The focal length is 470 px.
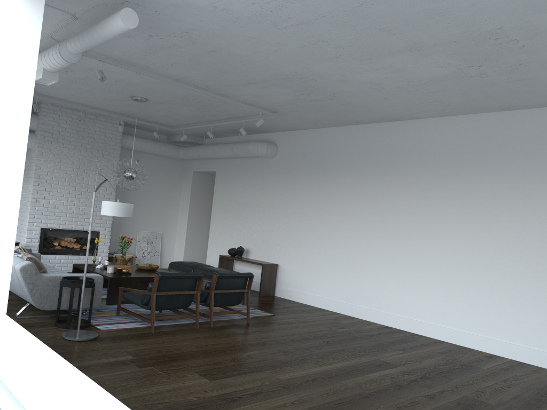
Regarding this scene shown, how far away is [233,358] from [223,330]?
1172 mm

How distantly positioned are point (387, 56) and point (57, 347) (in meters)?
4.35

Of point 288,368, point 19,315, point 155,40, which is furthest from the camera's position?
point 19,315

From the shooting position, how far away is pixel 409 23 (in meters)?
4.05

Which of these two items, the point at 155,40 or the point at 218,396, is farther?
the point at 155,40

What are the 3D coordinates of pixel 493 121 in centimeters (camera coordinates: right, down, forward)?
(301, -114, 647)

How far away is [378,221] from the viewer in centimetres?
763

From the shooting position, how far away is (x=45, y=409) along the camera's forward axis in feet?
6.10

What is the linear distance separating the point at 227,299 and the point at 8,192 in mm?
3589

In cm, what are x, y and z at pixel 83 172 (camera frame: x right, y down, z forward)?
(-385, -65, 959)

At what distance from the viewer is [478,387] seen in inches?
185

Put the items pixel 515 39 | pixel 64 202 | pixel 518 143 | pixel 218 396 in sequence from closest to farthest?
1. pixel 218 396
2. pixel 515 39
3. pixel 518 143
4. pixel 64 202

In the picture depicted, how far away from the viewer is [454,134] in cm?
686

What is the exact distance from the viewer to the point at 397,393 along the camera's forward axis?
167 inches

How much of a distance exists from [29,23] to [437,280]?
19.2 ft

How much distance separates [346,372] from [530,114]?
4.10 m

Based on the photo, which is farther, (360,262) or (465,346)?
(360,262)

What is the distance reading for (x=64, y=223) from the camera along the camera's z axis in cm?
936

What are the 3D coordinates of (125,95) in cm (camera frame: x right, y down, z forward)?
(-241, -179, 774)

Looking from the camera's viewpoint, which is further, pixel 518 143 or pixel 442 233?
pixel 442 233

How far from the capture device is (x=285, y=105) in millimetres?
7343

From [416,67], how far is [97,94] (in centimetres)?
528

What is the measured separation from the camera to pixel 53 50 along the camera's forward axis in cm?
459
